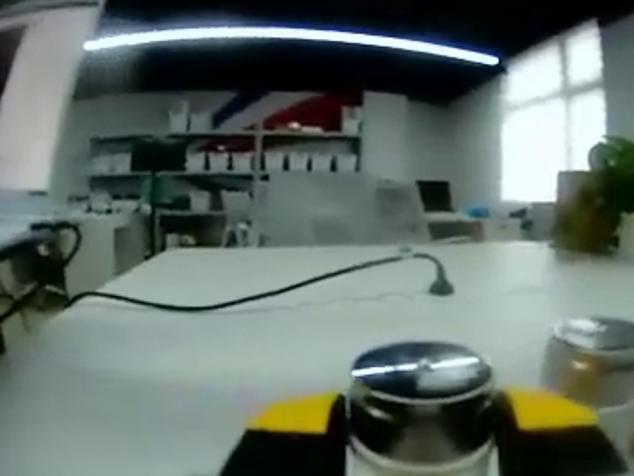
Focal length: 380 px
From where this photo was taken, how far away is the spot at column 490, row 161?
About 4.2 m
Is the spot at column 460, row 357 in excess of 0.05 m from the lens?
Yes
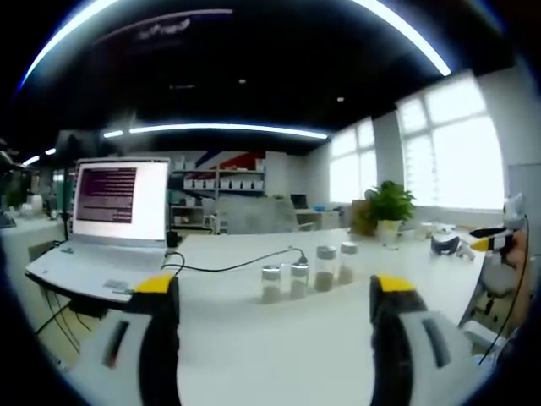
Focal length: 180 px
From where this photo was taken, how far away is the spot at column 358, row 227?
About 1.1 m
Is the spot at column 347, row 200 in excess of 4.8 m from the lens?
No
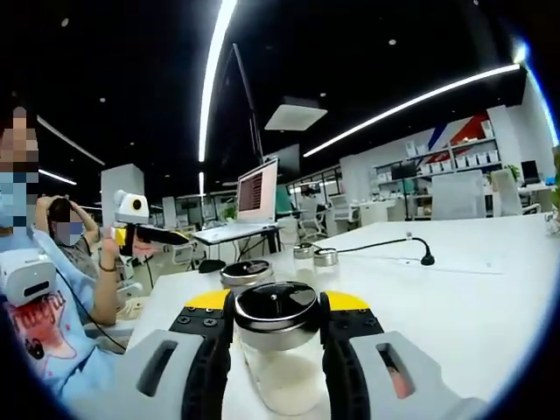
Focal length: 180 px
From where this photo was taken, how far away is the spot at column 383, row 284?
About 0.3 m
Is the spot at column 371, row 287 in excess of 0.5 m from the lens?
No
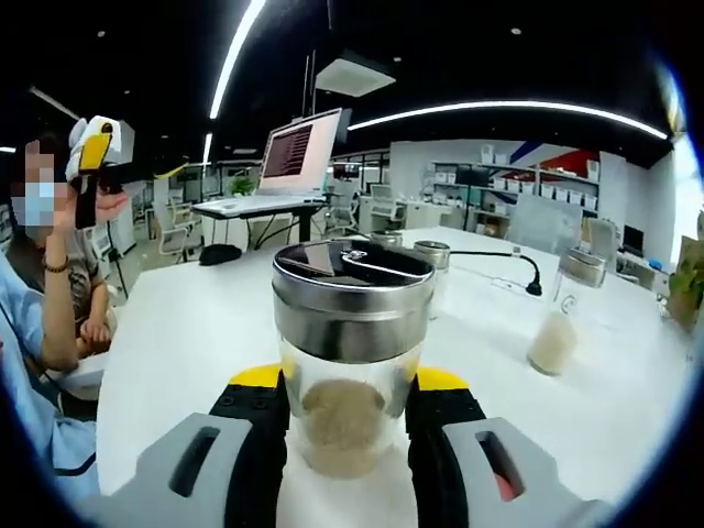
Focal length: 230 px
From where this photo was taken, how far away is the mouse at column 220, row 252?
About 0.4 m
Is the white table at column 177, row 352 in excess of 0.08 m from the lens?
Yes
